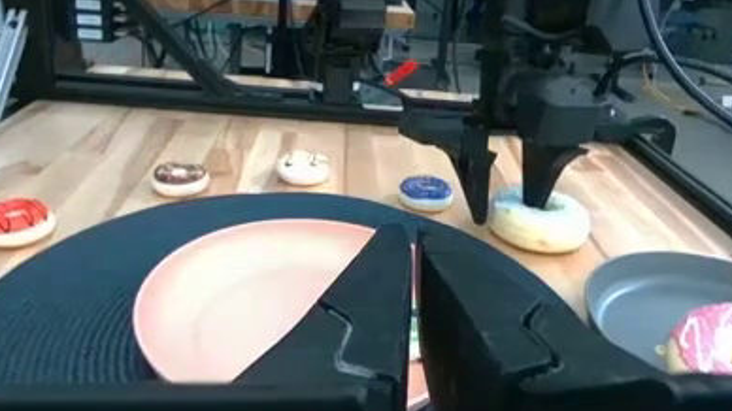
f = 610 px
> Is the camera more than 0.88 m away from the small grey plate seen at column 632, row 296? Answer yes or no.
no
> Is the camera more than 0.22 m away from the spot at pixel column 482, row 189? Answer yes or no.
yes
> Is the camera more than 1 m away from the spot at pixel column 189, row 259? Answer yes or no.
no
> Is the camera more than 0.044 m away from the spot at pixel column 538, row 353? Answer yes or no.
yes
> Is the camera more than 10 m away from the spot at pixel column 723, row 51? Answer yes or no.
no
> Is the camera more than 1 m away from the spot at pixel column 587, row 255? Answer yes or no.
no
